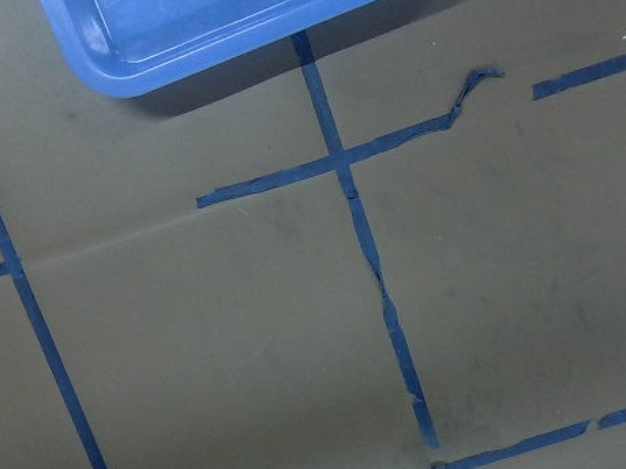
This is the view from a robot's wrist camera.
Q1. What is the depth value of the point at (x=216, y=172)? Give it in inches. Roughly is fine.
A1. 17 inches.

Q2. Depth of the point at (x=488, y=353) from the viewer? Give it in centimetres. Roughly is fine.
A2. 44 centimetres.

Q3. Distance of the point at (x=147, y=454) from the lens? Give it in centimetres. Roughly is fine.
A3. 47 centimetres.

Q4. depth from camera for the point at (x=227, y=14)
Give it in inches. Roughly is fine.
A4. 17 inches.

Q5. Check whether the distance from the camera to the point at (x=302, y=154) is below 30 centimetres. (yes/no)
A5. No.

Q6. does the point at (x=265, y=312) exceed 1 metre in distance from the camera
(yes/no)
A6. No.

